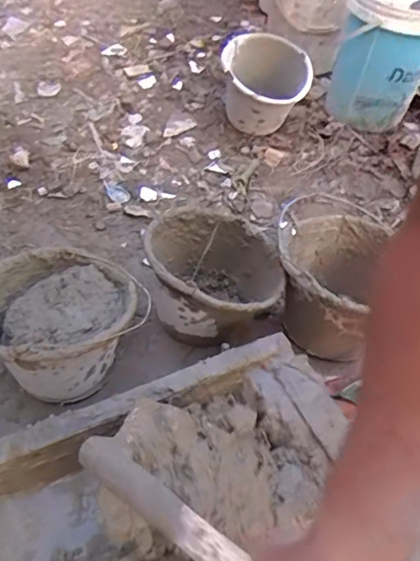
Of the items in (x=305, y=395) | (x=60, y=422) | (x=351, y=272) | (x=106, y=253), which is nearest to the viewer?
(x=60, y=422)

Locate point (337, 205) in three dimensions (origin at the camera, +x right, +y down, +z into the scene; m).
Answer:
(0.360, -0.210, 1.483)

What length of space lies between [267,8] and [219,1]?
0.990 feet

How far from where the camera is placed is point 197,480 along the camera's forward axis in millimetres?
674

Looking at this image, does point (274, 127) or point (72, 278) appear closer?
point (72, 278)

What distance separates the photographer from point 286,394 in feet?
3.029

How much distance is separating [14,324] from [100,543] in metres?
0.421

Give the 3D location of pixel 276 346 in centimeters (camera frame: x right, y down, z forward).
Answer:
(12.4, 12.5, 96.5)

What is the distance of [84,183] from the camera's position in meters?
1.480

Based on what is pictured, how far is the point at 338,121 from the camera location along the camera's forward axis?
1725mm

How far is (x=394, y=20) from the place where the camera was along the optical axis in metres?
1.520

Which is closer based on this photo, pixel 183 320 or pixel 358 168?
pixel 183 320

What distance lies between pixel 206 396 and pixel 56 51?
1599 mm

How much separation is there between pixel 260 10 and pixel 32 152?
4.134 feet

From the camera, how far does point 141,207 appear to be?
1.429m

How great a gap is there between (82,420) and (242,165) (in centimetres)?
99.5

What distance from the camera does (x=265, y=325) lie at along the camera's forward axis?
1.216m

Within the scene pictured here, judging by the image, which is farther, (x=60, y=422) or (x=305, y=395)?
(x=305, y=395)

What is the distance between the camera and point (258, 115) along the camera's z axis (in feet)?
5.370

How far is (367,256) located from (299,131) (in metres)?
0.688

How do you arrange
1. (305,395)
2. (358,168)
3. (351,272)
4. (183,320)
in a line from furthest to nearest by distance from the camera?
(358,168) > (351,272) > (183,320) > (305,395)

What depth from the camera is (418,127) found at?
1740 millimetres

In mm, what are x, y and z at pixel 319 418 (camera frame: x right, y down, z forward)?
(192, 245, 903)
